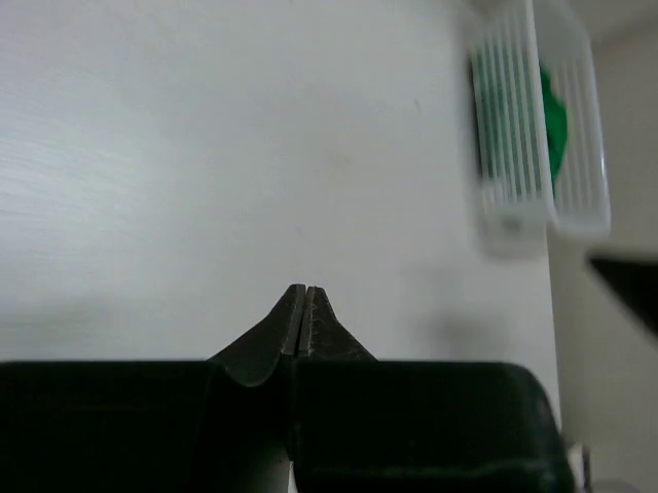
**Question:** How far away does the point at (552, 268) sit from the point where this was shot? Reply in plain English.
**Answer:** Depth: 768 mm.

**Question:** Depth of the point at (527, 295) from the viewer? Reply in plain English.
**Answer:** Somewhere near 665 mm.

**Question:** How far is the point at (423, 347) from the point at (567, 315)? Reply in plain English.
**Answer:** Around 452 mm, point to point.

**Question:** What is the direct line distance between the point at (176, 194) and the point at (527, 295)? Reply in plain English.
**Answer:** Straight line: 594 mm.

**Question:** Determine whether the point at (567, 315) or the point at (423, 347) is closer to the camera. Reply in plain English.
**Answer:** The point at (423, 347), I think.

